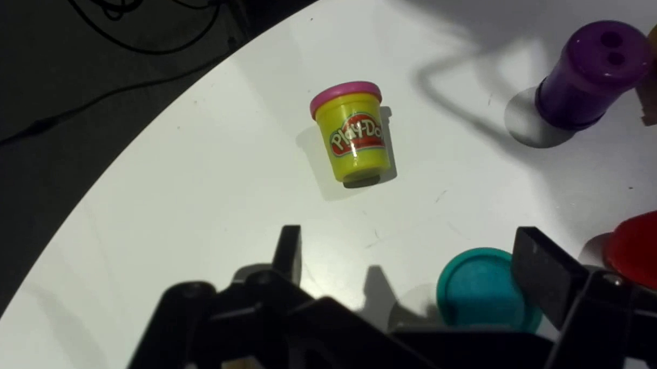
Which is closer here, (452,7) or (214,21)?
(452,7)

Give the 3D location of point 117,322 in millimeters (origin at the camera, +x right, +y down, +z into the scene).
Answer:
(-151, 99, 285)

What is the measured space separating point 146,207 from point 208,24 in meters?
1.139

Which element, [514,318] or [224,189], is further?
[224,189]

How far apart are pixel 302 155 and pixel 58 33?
1.492 metres

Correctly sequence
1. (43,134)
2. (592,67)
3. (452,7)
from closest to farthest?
(592,67) → (452,7) → (43,134)

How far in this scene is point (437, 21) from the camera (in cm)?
31.6

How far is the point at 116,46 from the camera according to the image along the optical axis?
1315 millimetres

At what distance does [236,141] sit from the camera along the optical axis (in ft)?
1.026

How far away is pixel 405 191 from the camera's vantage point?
0.278 metres

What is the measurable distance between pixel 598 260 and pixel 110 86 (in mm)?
1385

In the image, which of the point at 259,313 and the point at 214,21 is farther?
the point at 214,21

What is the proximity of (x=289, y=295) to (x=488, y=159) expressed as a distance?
0.702ft

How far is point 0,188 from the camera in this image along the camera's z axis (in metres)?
1.214

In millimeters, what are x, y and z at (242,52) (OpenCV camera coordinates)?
(-73, -112, 337)

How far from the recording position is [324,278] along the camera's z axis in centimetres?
27.0

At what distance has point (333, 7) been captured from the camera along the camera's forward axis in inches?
13.24

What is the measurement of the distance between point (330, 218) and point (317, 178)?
3.2 centimetres

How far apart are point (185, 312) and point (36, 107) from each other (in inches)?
59.72

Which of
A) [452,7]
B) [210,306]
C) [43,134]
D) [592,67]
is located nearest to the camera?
[210,306]

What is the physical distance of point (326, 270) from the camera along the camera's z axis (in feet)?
0.890

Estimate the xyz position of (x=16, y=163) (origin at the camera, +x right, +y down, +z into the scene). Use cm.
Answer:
(-95.8, -6.5, 123.2)

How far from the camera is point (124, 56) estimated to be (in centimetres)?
129.7
